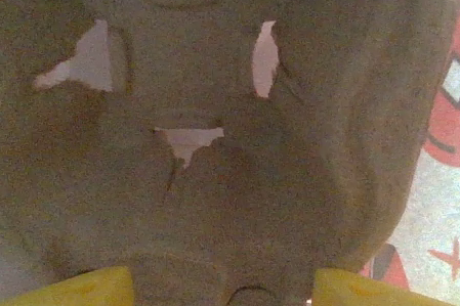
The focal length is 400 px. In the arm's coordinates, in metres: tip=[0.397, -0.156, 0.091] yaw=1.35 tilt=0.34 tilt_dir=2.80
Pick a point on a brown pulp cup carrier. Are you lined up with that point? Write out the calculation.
Brown pulp cup carrier: at (196, 102)
Spot straight below the gripper: (222, 288)
Error right in the picture ≈ -0.006 m
Error up in the picture ≈ 0.043 m
Picture right, in the arm's axes = (cos(yaw), sin(yaw)) = (cos(1.35), sin(1.35)) = (0.219, 0.976)
Picture up, in the arm's axes = (-sin(yaw), cos(yaw)) = (-0.976, 0.219)
Move = error right × picture right + error up × picture up = -0.006 × (0.219, 0.976) + 0.043 × (-0.976, 0.219) = (-0.043, 0.004) m
New position = tip + move = (0.397, -0.156) + (-0.043, 0.004) = (0.354, -0.152) m
Distance to move = √((-0.043)² + 0.004²) = 0.043 m
Lined up (within 0.02 m)? 0.043 ≥ 0.02, so no
